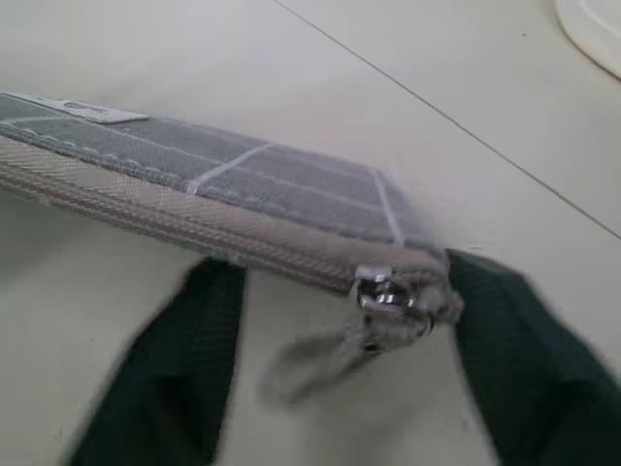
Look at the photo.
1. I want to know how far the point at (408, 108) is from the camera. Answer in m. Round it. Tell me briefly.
The depth of the point at (408, 108) is 0.22 m.
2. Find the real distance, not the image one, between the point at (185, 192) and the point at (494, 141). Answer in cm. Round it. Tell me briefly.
As the crow flies, the point at (185, 192) to the point at (494, 141) is 19 cm.
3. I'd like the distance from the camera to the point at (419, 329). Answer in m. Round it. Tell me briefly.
The point at (419, 329) appears at a camera distance of 0.07 m.
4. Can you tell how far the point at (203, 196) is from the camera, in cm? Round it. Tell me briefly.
The point at (203, 196) has a depth from the camera of 6 cm.
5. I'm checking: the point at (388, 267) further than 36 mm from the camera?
yes
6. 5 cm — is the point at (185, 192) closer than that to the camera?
no
